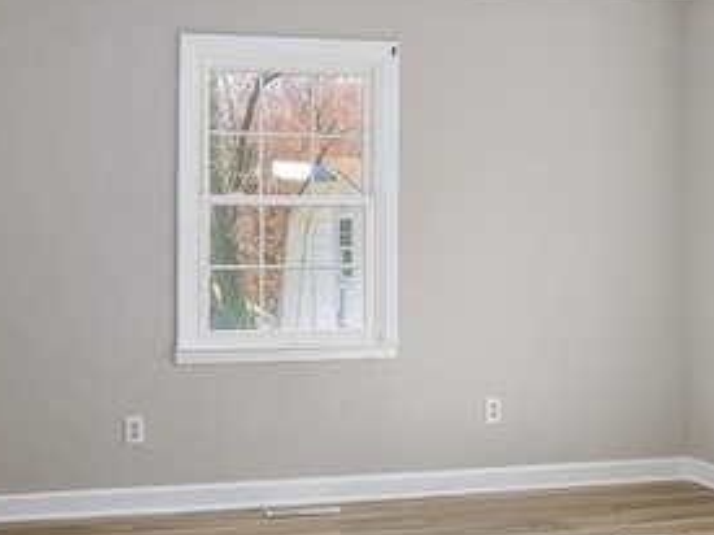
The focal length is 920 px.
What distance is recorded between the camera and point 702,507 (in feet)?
14.3

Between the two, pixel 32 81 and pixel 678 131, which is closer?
pixel 32 81

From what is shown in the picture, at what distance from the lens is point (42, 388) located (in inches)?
157

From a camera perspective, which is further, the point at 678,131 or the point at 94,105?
the point at 678,131

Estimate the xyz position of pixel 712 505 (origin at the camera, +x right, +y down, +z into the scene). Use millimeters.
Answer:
(1641, 1100, 4404)

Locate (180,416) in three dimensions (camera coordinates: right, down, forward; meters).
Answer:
(-0.81, 0.68, 4.16)

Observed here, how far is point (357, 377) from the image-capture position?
14.4 feet

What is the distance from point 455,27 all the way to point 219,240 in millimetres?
1561

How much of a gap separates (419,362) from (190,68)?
1762 millimetres

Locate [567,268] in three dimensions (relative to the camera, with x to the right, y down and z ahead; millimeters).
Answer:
(1050, 4, 4701)

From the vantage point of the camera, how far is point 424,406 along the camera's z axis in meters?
4.49

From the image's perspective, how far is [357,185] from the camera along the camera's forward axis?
14.6ft

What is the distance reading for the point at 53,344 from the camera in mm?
3996

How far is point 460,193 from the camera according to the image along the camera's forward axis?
453 cm

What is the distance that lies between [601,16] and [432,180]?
1.25m

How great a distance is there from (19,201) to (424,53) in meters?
2.03

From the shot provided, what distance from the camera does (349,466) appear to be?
439 centimetres

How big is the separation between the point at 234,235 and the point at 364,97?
3.05ft

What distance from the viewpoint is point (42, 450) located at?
3996mm

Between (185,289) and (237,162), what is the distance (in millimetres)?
655
